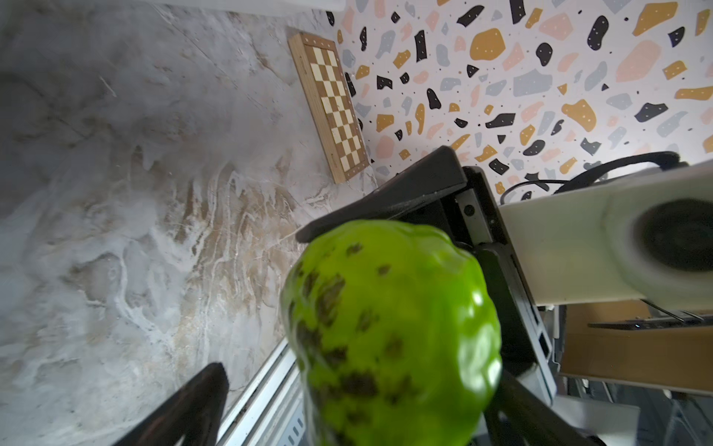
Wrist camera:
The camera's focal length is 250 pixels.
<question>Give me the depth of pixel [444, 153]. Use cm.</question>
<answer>About 11.7 cm.</answer>
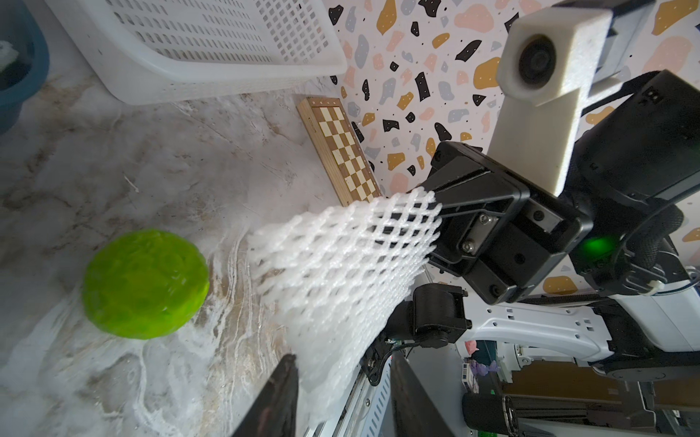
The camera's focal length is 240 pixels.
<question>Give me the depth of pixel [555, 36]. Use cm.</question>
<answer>About 10.5 cm.</answer>
